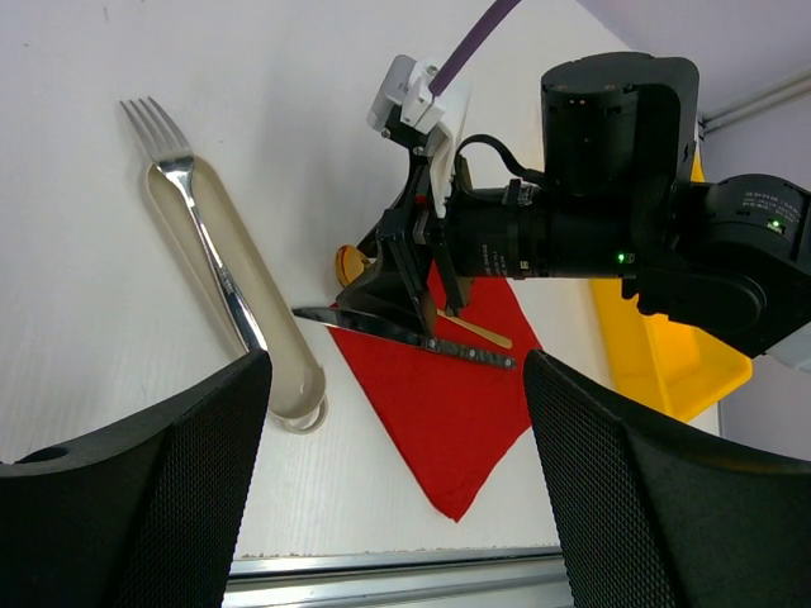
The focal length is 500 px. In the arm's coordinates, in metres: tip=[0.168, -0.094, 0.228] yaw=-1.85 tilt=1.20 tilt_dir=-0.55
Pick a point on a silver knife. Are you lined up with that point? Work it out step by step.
Silver knife: pixel (359, 322)
Spot straight below the gripper: (207, 400)
Error right in the image ≈ 0.105 m
Error up in the image ≈ 0.061 m
Image right, in the arm's axes = (cos(yaw), sin(yaw)) = (cos(-1.85), sin(-1.85)) = (-0.276, -0.961)
Image up, in the arm's axes = (-sin(yaw), cos(yaw)) = (0.961, -0.276)
Move = error right × image right + error up × image up = 0.105 × (-0.276, -0.961) + 0.061 × (0.961, -0.276) = (0.030, -0.118) m
Target = tip + move = (0.168, -0.094) + (0.030, -0.118) = (0.198, -0.212) m
Distance to move = √(0.030² + (-0.118)²) = 0.122 m
Lined up (within 0.02 m)? 0.122 ≥ 0.02, so no
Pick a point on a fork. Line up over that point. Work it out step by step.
Fork: pixel (167, 146)
Spot straight below the gripper: (207, 400)
Error right in the image ≈ -0.043 m
Error up in the image ≈ 0.159 m
Image right, in the arm's axes = (cos(yaw), sin(yaw)) = (cos(-1.85), sin(-1.85)) = (-0.276, -0.961)
Image up, in the arm's axes = (-sin(yaw), cos(yaw)) = (0.961, -0.276)
Move = error right × image right + error up × image up = -0.043 × (-0.276, -0.961) + 0.159 × (0.961, -0.276) = (0.165, -0.003) m
Target = tip + move = (0.168, -0.094) + (0.165, -0.003) = (0.333, -0.097) m
Distance to move = √(0.165² + (-0.003)²) = 0.165 m
Lined up to begin with (within 0.02 m)? 0.165 ≥ 0.02, so no
